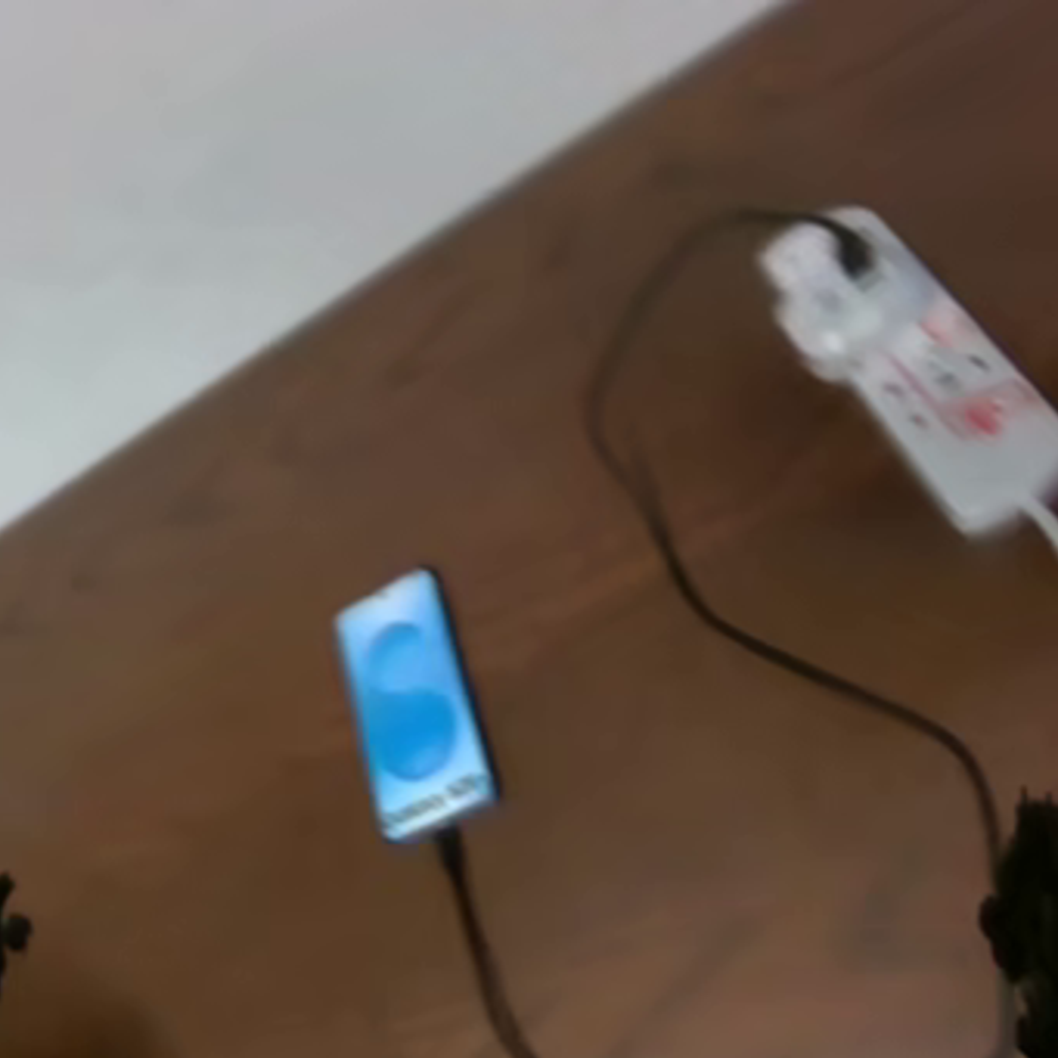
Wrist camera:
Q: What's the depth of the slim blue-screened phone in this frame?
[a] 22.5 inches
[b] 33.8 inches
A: [a] 22.5 inches
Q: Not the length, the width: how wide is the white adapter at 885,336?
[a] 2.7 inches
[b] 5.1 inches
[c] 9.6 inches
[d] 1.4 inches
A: [a] 2.7 inches
